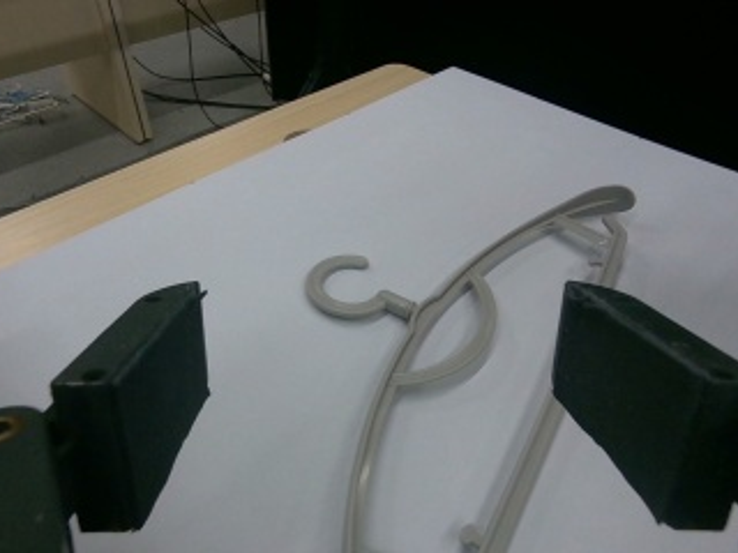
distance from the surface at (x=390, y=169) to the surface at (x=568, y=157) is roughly 0.187 meters
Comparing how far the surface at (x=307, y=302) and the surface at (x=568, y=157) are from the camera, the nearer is the surface at (x=307, y=302).
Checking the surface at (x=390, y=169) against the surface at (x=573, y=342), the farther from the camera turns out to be the surface at (x=390, y=169).
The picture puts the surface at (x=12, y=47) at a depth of 1.372 meters.
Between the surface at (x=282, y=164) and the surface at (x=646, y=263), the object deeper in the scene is the surface at (x=282, y=164).
